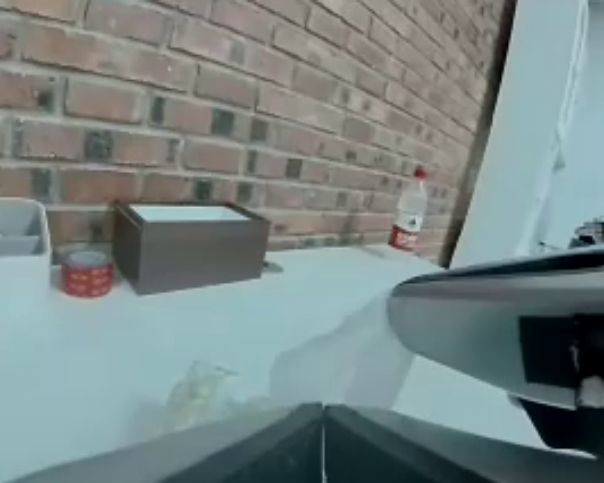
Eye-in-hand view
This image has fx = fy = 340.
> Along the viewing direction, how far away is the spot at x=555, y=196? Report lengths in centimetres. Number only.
181.8
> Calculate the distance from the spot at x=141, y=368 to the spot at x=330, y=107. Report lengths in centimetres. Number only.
59.6
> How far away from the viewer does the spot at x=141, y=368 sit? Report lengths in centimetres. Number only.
29.0
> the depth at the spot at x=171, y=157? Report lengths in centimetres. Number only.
49.9
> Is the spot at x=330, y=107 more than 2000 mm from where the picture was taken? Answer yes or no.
no
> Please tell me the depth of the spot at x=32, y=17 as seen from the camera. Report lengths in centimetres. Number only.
30.5
